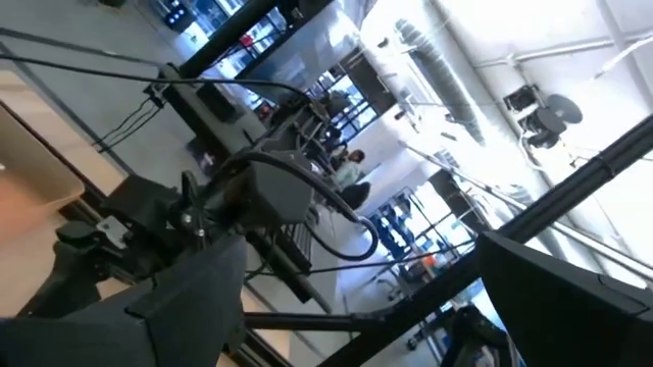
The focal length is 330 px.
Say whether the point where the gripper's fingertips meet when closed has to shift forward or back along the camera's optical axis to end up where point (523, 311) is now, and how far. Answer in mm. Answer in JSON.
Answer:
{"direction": "back", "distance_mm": 26}

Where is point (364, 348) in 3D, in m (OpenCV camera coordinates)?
(0.060, 0.274, 0.559)

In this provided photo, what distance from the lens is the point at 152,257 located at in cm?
25.9

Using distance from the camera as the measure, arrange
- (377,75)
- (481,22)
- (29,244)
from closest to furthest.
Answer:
1. (29,244)
2. (481,22)
3. (377,75)

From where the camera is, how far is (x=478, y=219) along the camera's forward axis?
449.5 cm

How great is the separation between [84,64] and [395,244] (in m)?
3.90

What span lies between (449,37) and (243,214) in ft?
12.74

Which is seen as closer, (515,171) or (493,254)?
(493,254)

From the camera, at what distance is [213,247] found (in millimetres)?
94

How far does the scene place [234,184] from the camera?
288mm

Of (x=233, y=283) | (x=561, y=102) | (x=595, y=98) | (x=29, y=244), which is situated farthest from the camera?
(x=561, y=102)

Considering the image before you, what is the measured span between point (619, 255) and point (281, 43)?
370.0 centimetres

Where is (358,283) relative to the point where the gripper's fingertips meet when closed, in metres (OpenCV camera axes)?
(0.416, 1.390, 4.681)

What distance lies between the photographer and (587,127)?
2.72 metres

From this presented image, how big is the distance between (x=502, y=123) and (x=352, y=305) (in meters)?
2.75

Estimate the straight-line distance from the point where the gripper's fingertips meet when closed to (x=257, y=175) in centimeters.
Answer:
17.2

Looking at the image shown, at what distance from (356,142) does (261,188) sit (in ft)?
13.99

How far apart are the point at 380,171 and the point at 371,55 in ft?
5.01

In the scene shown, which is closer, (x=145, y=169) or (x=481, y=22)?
(x=145, y=169)

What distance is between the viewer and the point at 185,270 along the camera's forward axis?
0.08m

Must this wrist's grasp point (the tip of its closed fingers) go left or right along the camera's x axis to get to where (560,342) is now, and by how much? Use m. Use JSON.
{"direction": "right", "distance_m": 0.041}

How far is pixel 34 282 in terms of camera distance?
370mm

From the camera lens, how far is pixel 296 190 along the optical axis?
28.7cm

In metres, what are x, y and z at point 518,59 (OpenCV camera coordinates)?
(1.685, -1.131, 2.910)

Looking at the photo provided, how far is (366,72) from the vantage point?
4285mm

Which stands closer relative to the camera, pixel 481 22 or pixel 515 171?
pixel 481 22

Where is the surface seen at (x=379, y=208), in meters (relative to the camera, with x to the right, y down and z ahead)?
(0.690, 0.301, 4.589)
